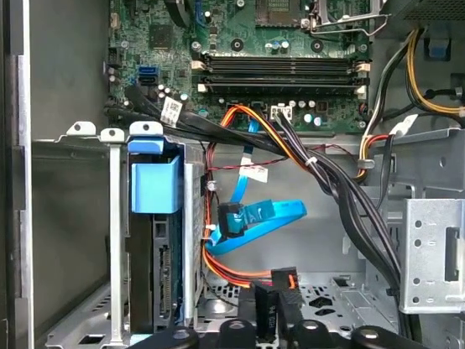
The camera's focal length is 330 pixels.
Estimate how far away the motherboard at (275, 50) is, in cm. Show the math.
Real span ≈ 24.3 cm
Edge pixels: (109, 45), (369, 54)
Span in pixels = √((369 − 109)² + (54 − 45)²) = 260 px
Distance from the camera = focal length × real span / span in pixels = 330 × 24.3 / 260 = 30.8 cm
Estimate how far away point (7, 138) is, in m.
0.158
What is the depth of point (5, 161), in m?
0.158
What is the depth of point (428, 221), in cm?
17.1
